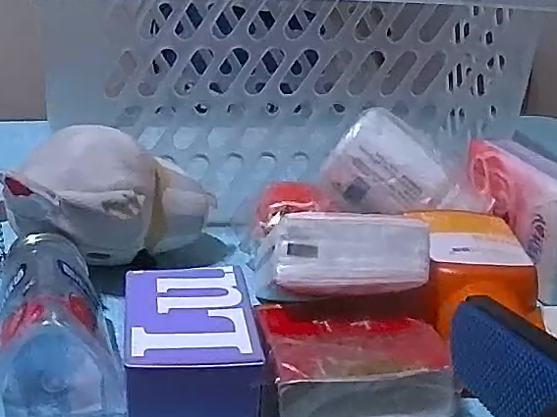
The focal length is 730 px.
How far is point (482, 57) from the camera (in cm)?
34.2
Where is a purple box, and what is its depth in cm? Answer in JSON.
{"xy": [194, 345], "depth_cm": 19.4}
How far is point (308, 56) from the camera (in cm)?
32.9
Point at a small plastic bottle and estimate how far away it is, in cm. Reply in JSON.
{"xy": [58, 363], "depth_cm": 21.2}
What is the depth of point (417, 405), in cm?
21.0
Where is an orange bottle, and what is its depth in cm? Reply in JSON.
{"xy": [478, 256], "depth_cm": 24.8}
